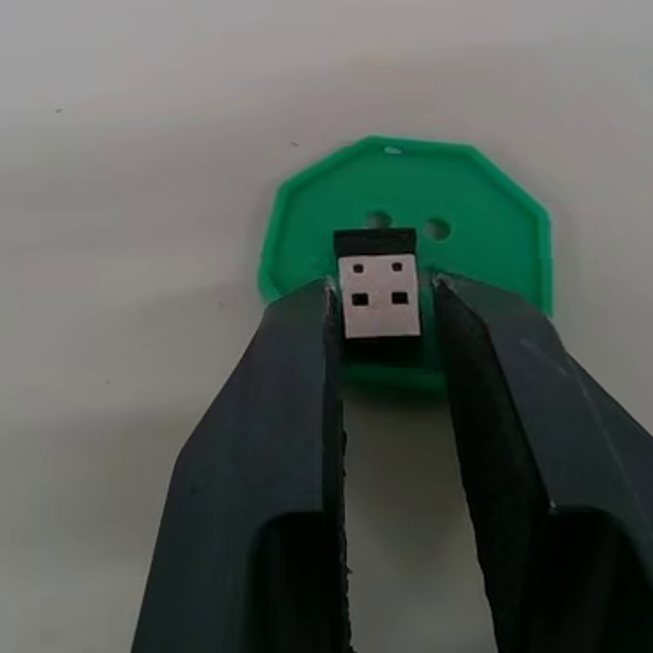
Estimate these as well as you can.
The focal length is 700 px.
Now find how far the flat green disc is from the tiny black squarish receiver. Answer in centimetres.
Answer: 2.3
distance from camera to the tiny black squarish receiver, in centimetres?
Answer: 10.1
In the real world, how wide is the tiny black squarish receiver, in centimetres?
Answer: 1.1
